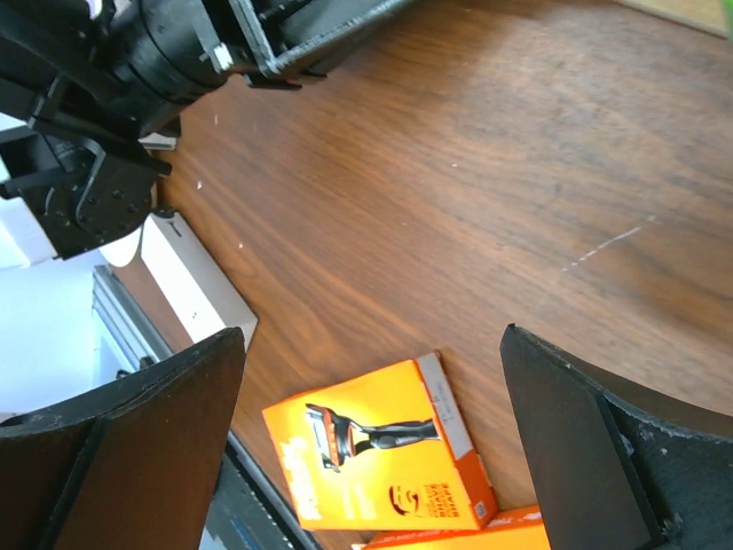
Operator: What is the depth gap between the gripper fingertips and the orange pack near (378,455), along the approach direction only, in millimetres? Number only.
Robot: 18
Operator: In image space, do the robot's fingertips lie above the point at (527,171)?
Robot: no
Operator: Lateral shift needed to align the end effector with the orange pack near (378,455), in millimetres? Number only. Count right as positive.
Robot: 3
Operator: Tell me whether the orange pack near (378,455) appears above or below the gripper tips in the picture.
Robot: below
